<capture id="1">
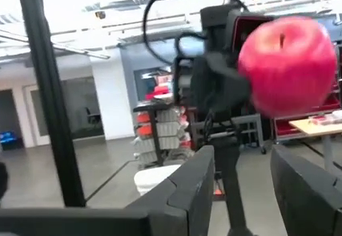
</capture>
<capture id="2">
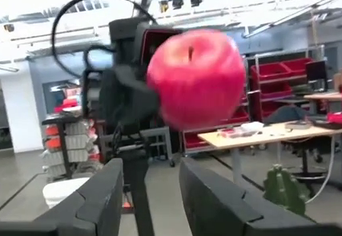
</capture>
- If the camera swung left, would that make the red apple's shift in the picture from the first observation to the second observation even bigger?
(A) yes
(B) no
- B
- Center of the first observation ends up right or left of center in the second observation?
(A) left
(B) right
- A
